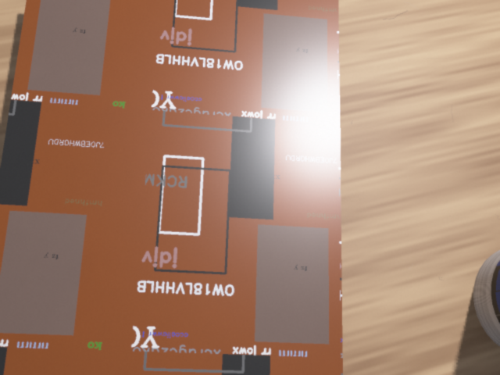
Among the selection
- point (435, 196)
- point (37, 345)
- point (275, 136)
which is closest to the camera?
point (37, 345)

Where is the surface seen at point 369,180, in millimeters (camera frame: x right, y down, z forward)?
(54, -3, 262)

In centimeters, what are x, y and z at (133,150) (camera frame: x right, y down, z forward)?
(-4.5, -1.4, 22.4)

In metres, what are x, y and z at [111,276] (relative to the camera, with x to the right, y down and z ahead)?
(-0.051, 0.032, 0.211)

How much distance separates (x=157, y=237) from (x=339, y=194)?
0.073 meters

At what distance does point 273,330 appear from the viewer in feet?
0.697

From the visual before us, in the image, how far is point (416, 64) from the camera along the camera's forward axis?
281mm

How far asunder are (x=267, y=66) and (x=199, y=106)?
34 mm

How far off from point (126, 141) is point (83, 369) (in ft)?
0.281

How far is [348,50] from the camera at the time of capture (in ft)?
0.913

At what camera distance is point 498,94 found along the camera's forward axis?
0.282 meters

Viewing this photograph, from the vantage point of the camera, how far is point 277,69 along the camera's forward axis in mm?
241

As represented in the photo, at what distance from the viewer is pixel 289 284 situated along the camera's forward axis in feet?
0.714

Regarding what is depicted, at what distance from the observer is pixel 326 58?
245 mm

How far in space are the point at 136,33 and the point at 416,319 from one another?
0.168 meters

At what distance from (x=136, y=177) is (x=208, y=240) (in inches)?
1.44

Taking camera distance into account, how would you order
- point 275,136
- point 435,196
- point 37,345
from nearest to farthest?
point 37,345 < point 275,136 < point 435,196

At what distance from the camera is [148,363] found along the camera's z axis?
204 millimetres

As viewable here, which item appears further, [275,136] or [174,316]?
[275,136]

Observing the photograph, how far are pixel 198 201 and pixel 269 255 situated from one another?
34 millimetres

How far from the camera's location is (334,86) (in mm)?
242

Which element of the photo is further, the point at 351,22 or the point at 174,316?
the point at 351,22
